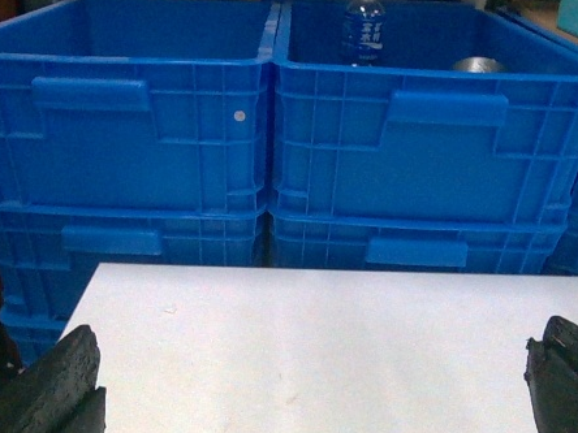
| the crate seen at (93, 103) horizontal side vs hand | left |
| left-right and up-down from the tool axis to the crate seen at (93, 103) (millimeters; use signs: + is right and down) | -167, 75 |
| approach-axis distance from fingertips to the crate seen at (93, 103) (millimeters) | 388 |
